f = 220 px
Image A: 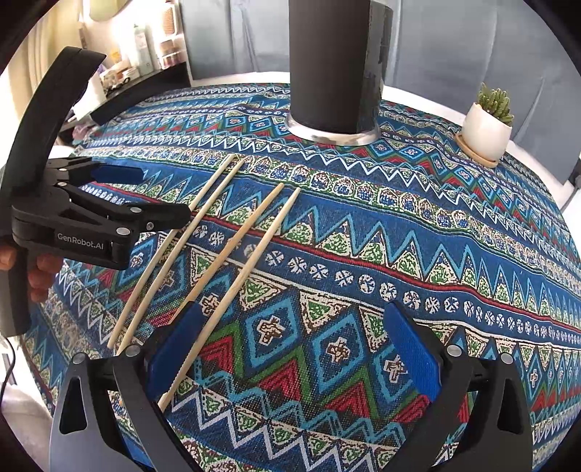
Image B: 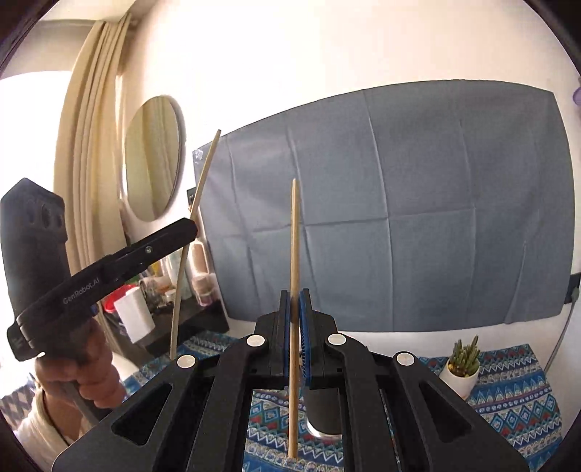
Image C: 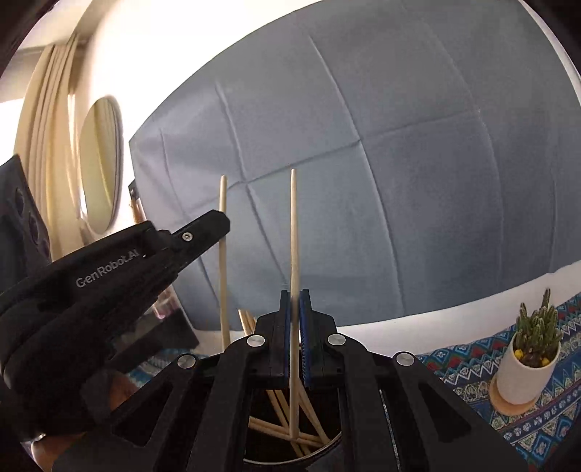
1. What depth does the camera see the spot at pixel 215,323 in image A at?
11.2 centimetres or so.
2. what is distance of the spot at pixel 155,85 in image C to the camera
It's roughly 41.1 centimetres from the lens.
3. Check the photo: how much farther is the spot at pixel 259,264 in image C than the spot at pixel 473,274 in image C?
That's about 15.3 centimetres.
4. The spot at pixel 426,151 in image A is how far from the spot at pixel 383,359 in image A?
Somewhere around 22.7 centimetres.
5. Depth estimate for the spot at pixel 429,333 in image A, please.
It's roughly 7.6 centimetres from the lens.
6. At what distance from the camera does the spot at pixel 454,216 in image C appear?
Roughly 26.7 centimetres from the viewpoint.
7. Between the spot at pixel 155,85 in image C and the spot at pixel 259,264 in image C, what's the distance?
Around 56.1 centimetres, point to point.
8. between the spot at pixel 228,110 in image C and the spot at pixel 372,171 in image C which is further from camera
The spot at pixel 228,110 in image C is further away.
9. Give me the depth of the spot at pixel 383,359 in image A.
9.9 centimetres or so.
